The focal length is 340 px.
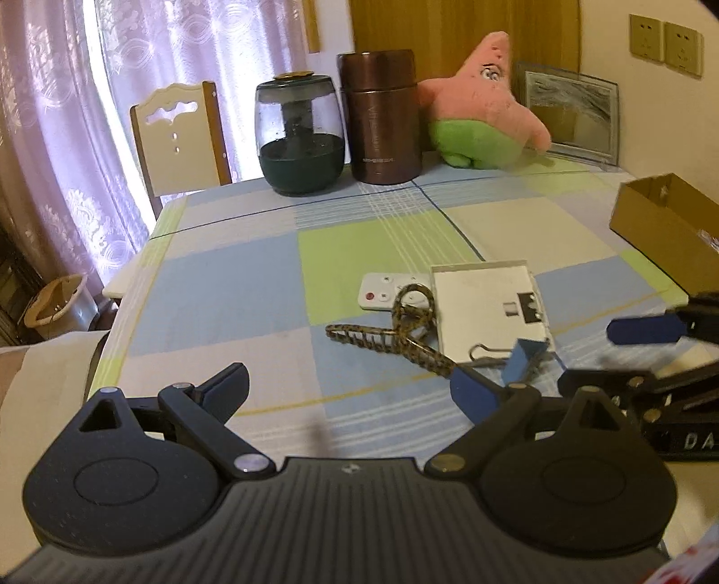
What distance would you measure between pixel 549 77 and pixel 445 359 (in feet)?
1.894

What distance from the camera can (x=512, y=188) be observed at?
424 mm

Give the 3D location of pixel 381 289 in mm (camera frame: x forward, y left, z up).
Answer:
(281, -27, -4)

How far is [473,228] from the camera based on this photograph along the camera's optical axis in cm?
35.6

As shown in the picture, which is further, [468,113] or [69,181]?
[69,181]

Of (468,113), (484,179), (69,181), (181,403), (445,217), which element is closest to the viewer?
(181,403)

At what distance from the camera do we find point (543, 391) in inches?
7.77

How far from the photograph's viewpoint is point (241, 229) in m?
0.397

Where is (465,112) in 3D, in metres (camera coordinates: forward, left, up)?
(0.414, -0.164, 0.245)

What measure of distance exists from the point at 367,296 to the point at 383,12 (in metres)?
0.442

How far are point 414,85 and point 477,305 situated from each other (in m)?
0.330

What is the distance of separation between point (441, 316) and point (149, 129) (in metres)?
1.169

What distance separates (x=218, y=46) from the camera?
98.0cm

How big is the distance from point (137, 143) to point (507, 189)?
1188 millimetres

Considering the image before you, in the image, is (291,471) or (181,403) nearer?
(291,471)

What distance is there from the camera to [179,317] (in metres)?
0.285

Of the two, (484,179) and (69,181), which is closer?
(484,179)

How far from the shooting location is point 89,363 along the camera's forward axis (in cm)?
58.1

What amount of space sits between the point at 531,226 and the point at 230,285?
1.108ft

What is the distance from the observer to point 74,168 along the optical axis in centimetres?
103.0

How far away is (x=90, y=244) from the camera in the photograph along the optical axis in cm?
125.4

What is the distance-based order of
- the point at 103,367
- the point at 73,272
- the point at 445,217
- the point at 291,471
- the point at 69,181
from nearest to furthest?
the point at 291,471, the point at 103,367, the point at 445,217, the point at 69,181, the point at 73,272

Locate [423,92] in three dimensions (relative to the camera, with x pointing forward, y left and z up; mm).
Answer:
(444, -111, 294)
